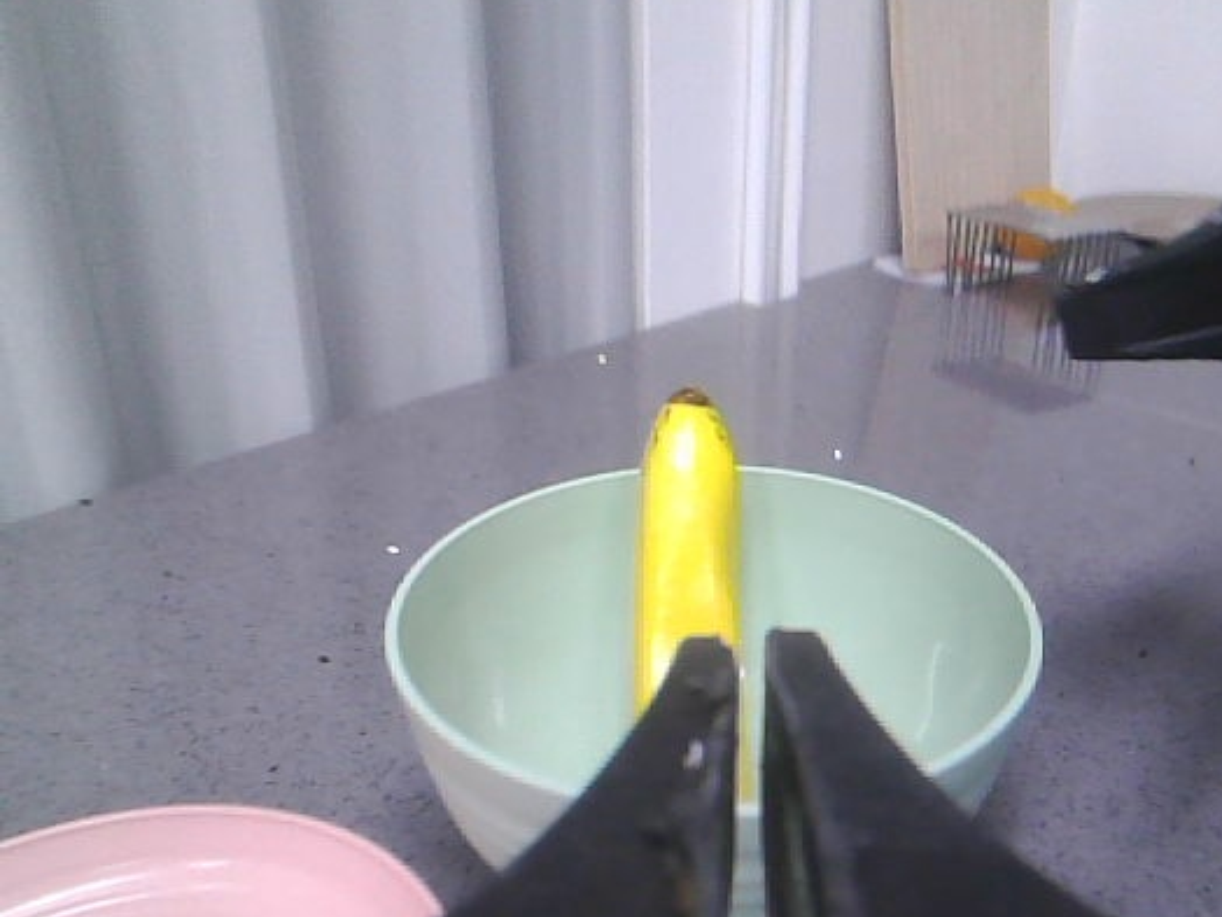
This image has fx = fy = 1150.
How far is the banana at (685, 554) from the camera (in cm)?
41.3
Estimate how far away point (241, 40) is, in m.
0.623
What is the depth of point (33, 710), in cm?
43.5
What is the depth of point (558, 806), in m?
0.271
